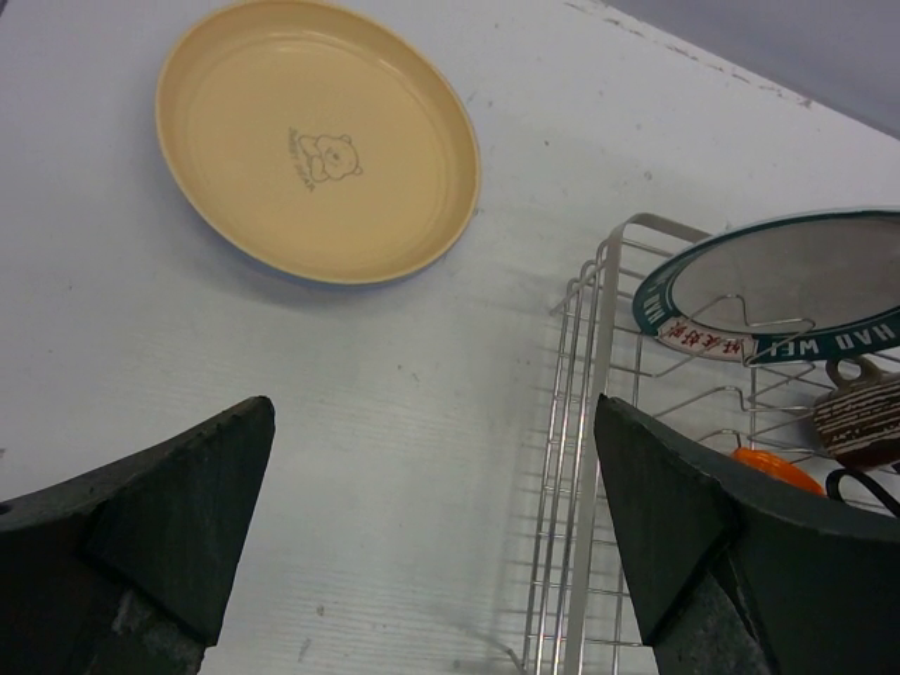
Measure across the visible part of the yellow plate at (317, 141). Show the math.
Physical span ~ 19.4 cm
Edge pixels: (168, 56), (464, 226)
Apparent span = sqrt((464 - 168)**2 + (226 - 56)**2) = 341 px
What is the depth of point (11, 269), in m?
0.303
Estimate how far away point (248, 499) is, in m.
0.130
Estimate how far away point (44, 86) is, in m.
0.328
